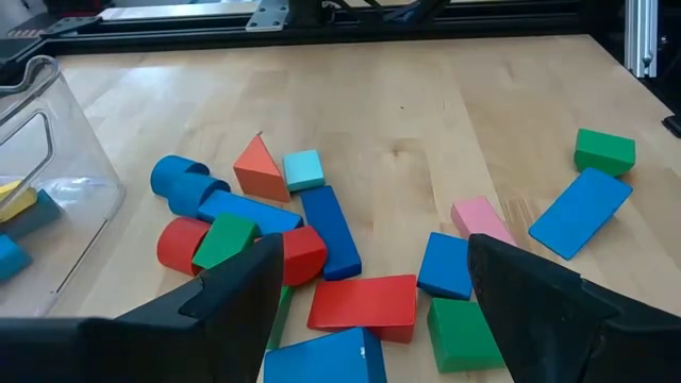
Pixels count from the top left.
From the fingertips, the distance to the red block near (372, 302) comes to 8.8 cm.
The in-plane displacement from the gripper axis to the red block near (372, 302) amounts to 0.6 cm to the right and 6.4 cm down.
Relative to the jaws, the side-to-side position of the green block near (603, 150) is 18.4 cm to the right.
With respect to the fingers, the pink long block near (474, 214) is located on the right.
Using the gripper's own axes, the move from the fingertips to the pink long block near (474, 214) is 7.8 cm to the right, 3.6 cm down and 11.8 cm forward.
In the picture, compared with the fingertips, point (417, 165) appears higher.
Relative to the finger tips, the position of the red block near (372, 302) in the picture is lower.
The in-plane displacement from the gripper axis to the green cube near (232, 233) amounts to 8.2 cm to the left and 4.3 cm down.
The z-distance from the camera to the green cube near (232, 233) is 22.2 cm.
